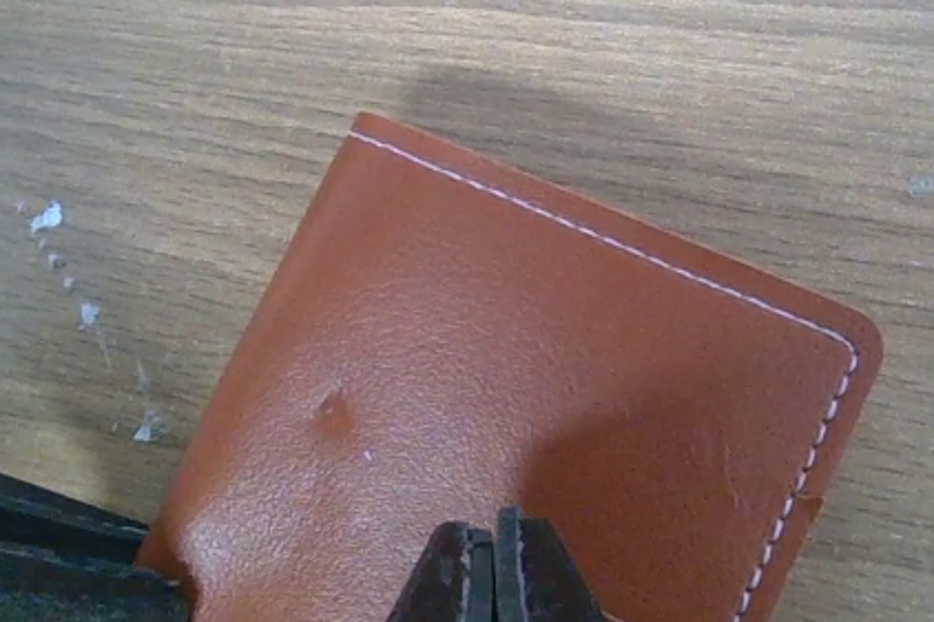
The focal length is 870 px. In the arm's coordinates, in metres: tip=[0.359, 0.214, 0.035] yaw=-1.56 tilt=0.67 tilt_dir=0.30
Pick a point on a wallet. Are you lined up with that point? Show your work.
Wallet: at (474, 341)
Going straight down, the gripper lands at: (533, 543)
Error right in the image ≈ -0.004 m
Error up in the image ≈ 0.026 m
Image right, in the arm's axes = (cos(yaw), sin(yaw)) = (cos(-1.56), sin(-1.56)) = (0.011, -1.000)
Image up, in the arm's axes = (-sin(yaw), cos(yaw)) = (1.000, 0.011)
Move = error right × image right + error up × image up = -0.004 × (0.011, -1.000) + 0.026 × (1.000, 0.011) = (0.026, 0.004) m
Goal = tip + move = (0.359, 0.214) + (0.026, 0.004) = (0.385, 0.218) m
Distance to move = √(0.026² + 0.004²) = 0.026 m
Lined up (within 0.02 m)? 0.026 ≥ 0.02, so no
